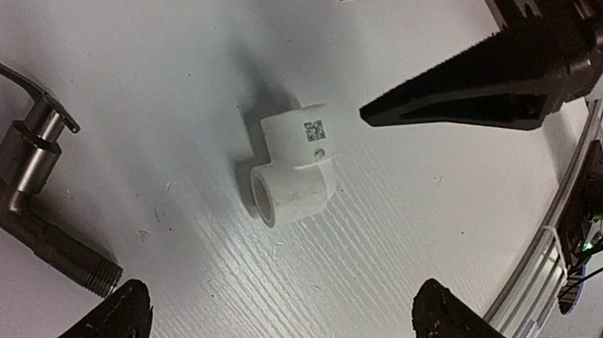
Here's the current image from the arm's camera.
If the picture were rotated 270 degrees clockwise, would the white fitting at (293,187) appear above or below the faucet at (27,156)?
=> above
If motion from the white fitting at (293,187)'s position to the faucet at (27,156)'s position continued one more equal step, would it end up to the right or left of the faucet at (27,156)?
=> left
